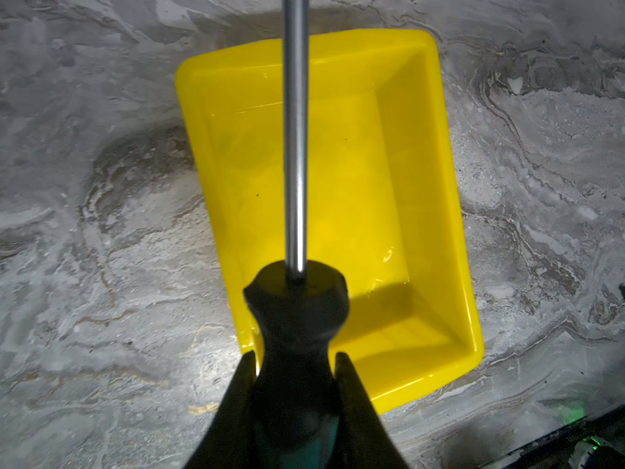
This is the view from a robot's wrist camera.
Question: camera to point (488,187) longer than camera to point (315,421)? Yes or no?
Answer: yes

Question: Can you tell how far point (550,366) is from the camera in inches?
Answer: ~13.4in

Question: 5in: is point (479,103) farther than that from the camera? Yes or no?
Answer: yes

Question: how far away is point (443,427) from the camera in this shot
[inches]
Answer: ~12.0in

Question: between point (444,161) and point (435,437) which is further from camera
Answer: point (435,437)

